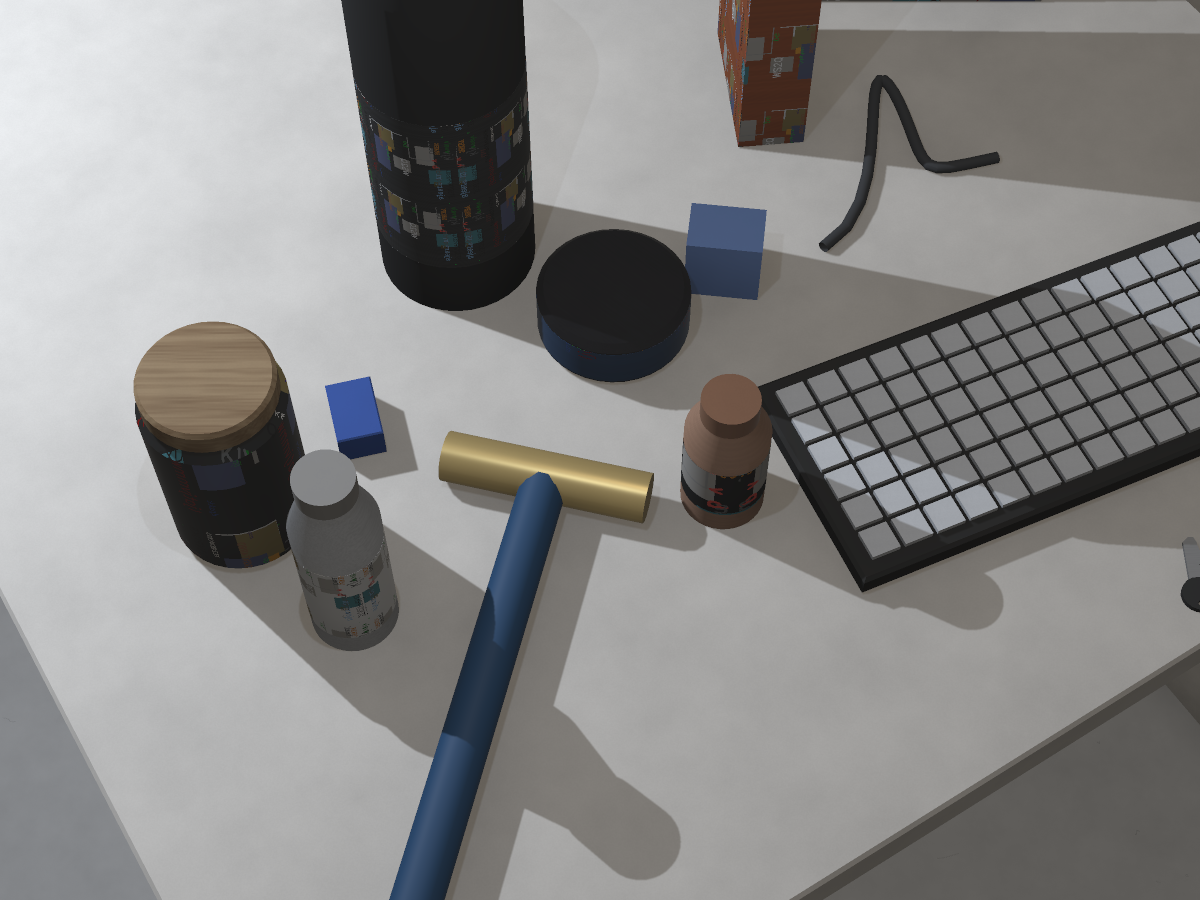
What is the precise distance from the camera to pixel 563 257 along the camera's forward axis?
1072mm

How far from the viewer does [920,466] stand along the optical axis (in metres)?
1.021

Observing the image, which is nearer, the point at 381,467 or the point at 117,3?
the point at 381,467

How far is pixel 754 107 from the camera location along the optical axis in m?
1.129

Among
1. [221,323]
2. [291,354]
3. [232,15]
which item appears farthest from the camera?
[232,15]

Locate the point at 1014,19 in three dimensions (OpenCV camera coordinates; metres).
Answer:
(0.258, -0.268, 1.213)

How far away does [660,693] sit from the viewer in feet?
3.186

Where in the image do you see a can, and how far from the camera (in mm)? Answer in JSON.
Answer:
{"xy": [613, 305], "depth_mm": 1054}

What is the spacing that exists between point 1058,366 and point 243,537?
443 millimetres

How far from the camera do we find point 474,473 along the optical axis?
3.331 feet

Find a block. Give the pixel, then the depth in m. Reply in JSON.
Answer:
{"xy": [356, 418], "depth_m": 1.034}

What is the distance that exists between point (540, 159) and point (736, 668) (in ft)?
1.142

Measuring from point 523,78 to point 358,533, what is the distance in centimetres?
25.2

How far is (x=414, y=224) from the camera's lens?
1035 millimetres

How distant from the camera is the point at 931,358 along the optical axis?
1.057 m

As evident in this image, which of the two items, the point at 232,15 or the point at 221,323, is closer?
the point at 221,323

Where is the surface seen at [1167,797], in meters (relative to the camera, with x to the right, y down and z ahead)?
(0.558, 0.342, 1.917)

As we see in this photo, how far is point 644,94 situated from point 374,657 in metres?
0.402

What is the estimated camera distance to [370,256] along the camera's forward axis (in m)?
1.116
